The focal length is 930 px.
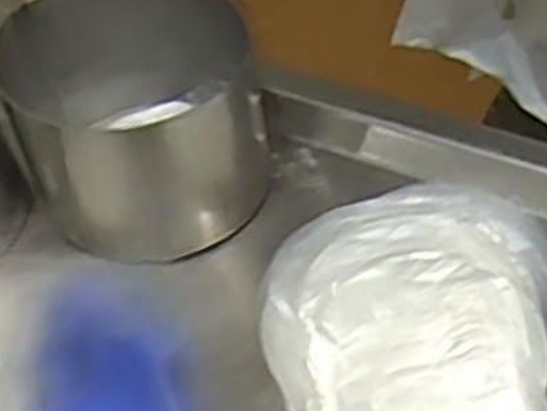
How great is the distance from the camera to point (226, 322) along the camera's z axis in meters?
0.540

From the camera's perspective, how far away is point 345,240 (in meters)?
0.531

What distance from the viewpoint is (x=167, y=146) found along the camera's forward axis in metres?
0.543

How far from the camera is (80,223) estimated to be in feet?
1.876

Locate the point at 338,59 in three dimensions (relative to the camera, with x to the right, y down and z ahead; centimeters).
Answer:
(17.7, -38.8, 249.3)

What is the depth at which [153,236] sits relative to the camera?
580 millimetres

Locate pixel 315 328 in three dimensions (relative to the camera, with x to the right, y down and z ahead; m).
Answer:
(0.022, 0.066, 0.496)

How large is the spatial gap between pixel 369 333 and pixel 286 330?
4.5 centimetres

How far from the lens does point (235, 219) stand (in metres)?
0.584

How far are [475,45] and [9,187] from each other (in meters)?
0.614

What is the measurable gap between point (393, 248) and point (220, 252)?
115 mm

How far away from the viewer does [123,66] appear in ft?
2.072

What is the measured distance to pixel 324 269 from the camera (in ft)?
1.702

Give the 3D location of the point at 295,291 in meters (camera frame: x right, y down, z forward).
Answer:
(0.013, 0.048, 0.517)

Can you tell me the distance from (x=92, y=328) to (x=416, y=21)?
2.476 feet

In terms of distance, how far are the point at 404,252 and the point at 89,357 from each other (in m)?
0.200

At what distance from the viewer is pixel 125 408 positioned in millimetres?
371
